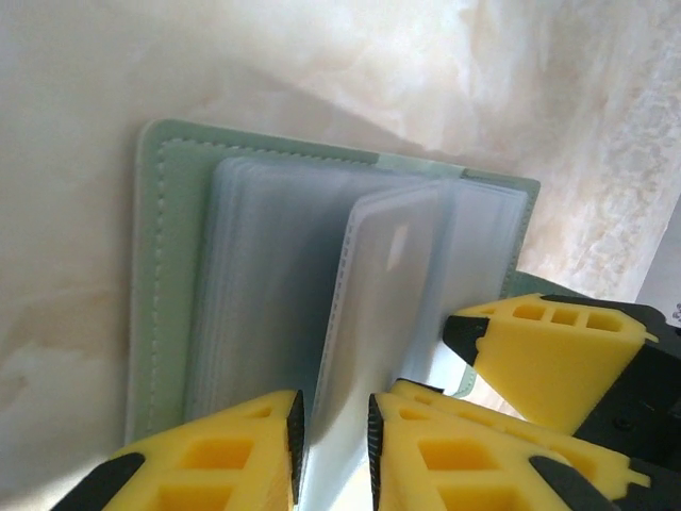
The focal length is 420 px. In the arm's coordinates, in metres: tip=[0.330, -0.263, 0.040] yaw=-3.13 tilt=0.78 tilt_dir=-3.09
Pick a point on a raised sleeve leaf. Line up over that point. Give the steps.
Raised sleeve leaf: pixel (387, 286)
Going straight down, the gripper lands at: (295, 380)
Error right in the image ≈ 0.031 m
Error up in the image ≈ 0.016 m
Image right, in the arm's axes = (cos(yaw), sin(yaw)) = (cos(-3.13), sin(-3.13)) = (-1.000, -0.012)
Image up, in the arm's axes = (-sin(yaw), cos(yaw)) = (0.012, -1.000)
Move = error right × image right + error up × image up = 0.031 × (-1.000, -0.012) + 0.016 × (0.012, -1.000) = (-0.031, -0.016) m
New position = tip + move = (0.330, -0.263) + (-0.031, -0.016) = (0.299, -0.279) m
Distance to move = √((-0.031)² + (-0.016)²) = 0.035 m
Lined up before the move (within 0.02 m)? 0.035 ≥ 0.02, so no
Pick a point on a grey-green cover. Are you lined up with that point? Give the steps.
Grey-green cover: pixel (165, 266)
Going straight down, the gripper lands at: (295, 380)
Error right in the image ≈ -0.025 m
Error up in the image ≈ 0.037 m
Image right, in the arm's axes = (cos(yaw), sin(yaw)) = (cos(-3.13), sin(-3.13)) = (-1.000, -0.012)
Image up, in the arm's axes = (-sin(yaw), cos(yaw)) = (0.012, -1.000)
Move = error right × image right + error up × image up = -0.025 × (-1.000, -0.012) + 0.037 × (0.012, -1.000) = (0.025, -0.037) m
New position = tip + move = (0.330, -0.263) + (0.025, -0.037) = (0.355, -0.300) m
Distance to move = √(0.025² + (-0.037)²) = 0.045 m
Lined up (within 0.02 m)? 0.045 ≥ 0.02, so no
